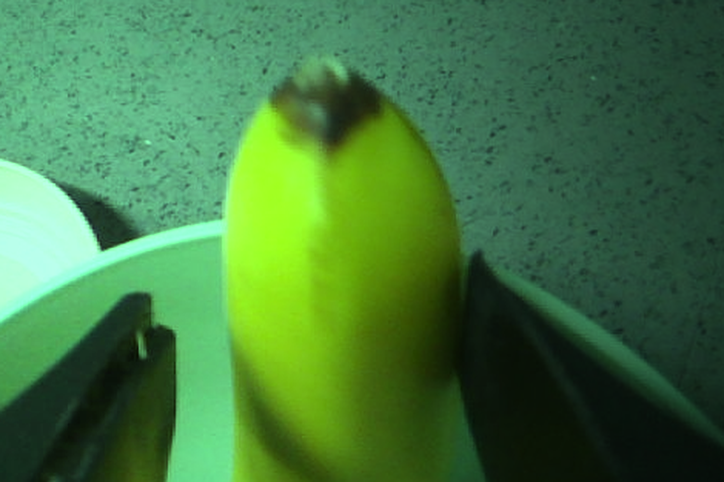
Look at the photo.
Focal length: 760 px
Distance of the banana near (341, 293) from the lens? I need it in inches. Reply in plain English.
From the lens, the banana near (341, 293) is about 4.2 inches away.
